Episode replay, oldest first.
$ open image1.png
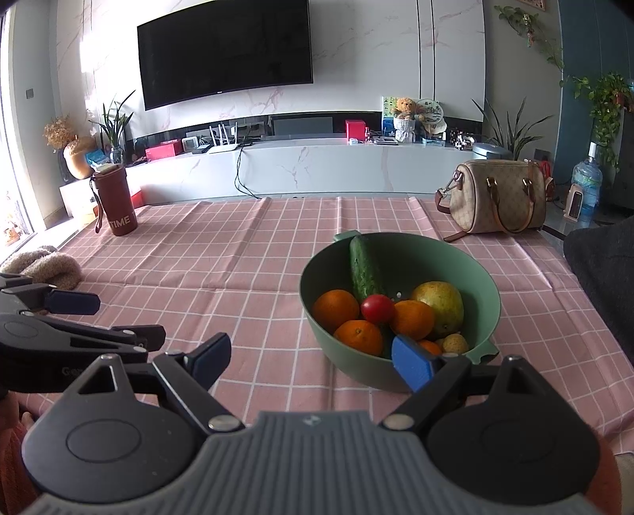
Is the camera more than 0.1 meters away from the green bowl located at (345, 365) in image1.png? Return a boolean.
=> True
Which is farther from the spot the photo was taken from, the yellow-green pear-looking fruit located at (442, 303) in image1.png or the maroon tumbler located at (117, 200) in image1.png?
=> It would be the maroon tumbler.
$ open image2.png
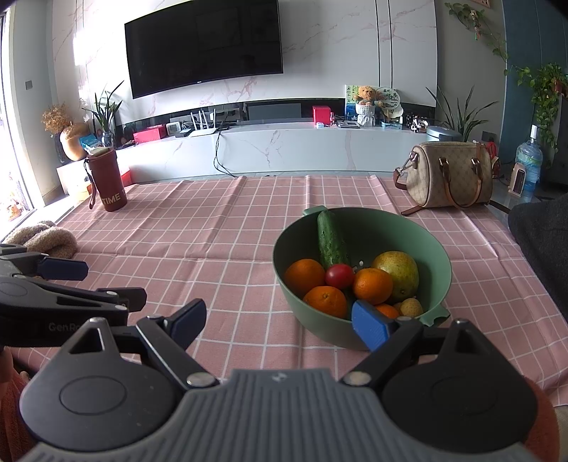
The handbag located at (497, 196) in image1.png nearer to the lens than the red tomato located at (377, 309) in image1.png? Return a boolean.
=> False
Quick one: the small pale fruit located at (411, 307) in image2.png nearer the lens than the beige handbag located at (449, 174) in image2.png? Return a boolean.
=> True
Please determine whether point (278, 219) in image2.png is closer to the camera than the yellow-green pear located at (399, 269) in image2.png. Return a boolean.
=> False
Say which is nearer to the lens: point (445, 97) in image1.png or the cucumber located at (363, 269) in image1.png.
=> I'd say the cucumber located at (363, 269) in image1.png.
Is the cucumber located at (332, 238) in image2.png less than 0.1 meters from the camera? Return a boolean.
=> False
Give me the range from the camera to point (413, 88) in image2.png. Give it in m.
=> It's roughly 1.576 meters from the lens.
